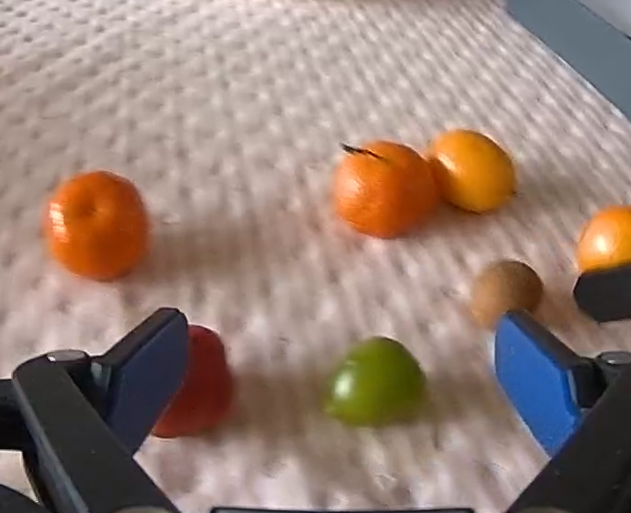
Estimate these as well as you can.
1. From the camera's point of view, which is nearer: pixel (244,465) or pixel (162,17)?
pixel (244,465)
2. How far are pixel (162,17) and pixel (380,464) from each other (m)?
around 0.334 meters
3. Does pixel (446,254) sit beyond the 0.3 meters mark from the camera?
no
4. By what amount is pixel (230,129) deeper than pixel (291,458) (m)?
around 0.129 meters
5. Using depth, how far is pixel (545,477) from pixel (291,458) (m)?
around 0.133 meters
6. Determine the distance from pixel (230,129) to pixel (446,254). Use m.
around 0.127 meters
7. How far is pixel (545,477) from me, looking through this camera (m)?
around 0.070 meters
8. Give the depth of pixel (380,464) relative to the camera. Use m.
around 0.193 meters
